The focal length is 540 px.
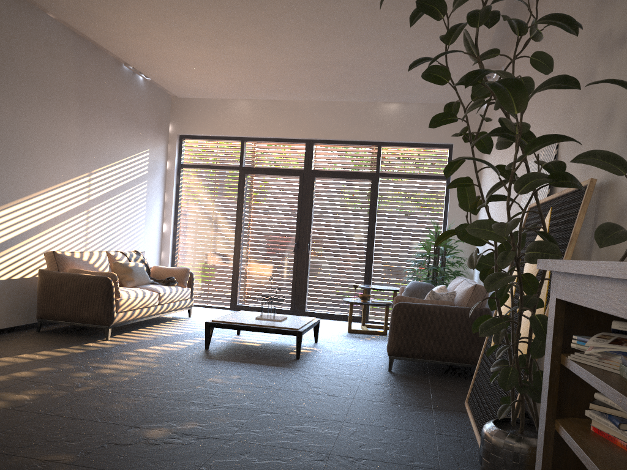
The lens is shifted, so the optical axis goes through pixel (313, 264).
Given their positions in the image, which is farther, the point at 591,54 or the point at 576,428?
the point at 591,54

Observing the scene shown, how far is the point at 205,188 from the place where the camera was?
9275mm

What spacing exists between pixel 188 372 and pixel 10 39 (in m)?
3.92

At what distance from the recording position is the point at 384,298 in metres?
8.76

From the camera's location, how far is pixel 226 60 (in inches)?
269

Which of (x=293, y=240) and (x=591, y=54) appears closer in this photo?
(x=591, y=54)

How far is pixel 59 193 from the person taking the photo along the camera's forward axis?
650cm

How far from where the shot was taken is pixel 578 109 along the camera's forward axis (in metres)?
3.30

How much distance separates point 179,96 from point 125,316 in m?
4.20

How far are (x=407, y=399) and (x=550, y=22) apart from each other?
2886mm

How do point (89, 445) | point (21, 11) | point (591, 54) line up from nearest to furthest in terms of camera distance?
point (89, 445), point (591, 54), point (21, 11)

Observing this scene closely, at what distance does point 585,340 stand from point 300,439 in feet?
6.36

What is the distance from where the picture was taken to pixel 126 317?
610 cm

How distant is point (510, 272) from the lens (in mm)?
2828

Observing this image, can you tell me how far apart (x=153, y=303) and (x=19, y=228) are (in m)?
1.71

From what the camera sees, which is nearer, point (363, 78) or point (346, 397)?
point (346, 397)

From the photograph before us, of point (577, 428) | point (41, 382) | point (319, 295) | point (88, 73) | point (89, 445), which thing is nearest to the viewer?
point (577, 428)

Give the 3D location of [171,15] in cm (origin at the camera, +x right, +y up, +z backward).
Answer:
(-145, 255, -556)

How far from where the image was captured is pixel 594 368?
65.3 inches

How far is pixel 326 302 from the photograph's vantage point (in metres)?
8.93

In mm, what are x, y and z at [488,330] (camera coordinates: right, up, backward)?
(750, -283, -2325)

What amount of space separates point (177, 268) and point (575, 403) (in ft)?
21.5

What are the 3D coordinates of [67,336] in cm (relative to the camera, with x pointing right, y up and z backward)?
(-267, -78, -589)
